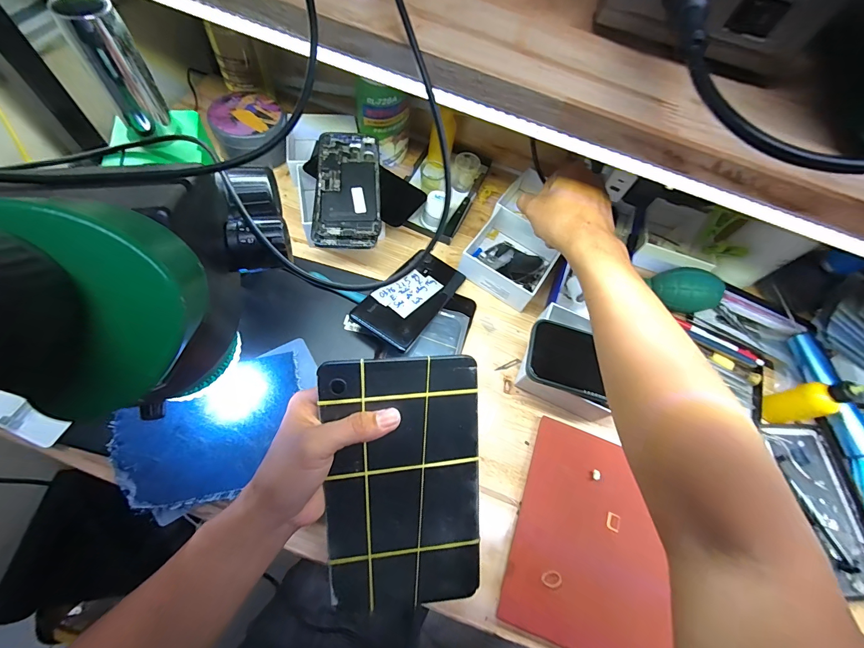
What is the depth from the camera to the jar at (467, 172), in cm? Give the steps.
Opposite edges: (465, 151), (465, 192)
True size across the line of sight ≈ 6.2 cm
Size in pixels = 192 - 151 = 41 px
Focal length ≈ 360 px
Depth = focal length * true size / size in pixels = 360 * 6.2 / 41 = 54.4 cm
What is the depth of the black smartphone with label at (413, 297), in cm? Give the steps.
Opposite edges: (438, 258), (373, 335)
True size across the line of sight ≈ 12.3 cm
Size in pixels = sqrt((438 - 373)^2 + (335 - 258)^2) = 101 px
Depth = focal length * true size / size in pixels = 360 * 12.3 / 101 = 43.8 cm
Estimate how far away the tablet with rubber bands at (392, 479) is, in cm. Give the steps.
Opposite edges: (397, 359), (409, 606)
True size across the line of sight ≈ 19.9 cm
Size in pixels = sqrt((409 - 397)^2 + (606 - 359)^2) = 247 px
Depth = focal length * true size / size in pixels = 360 * 19.9 / 247 = 29.0 cm
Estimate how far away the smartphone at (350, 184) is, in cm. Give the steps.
Opposite edges: (351, 133), (345, 248)
True size across the line of sight ≈ 14.6 cm
Size in pixels = sqrt((351 - 345)^2 + (248 - 133)^2) = 115 px
Depth = focal length * true size / size in pixels = 360 * 14.6 / 115 = 45.7 cm
